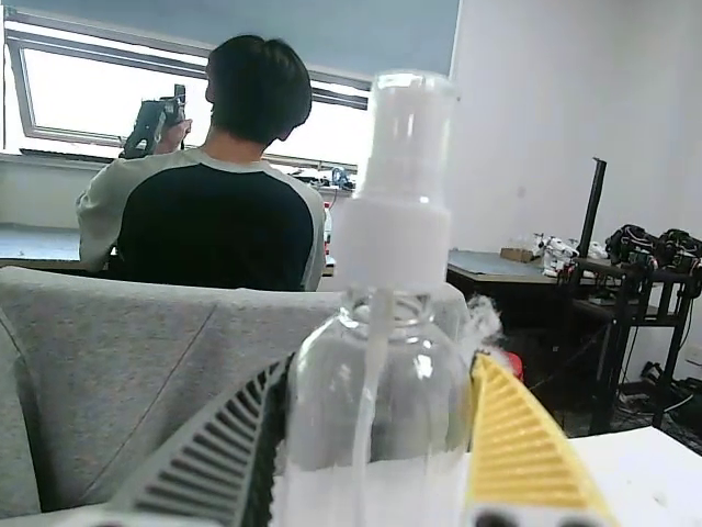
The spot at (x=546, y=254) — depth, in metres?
~2.24 metres
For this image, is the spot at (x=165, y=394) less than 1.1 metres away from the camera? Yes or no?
Yes
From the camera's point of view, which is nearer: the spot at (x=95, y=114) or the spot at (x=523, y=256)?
The spot at (x=95, y=114)
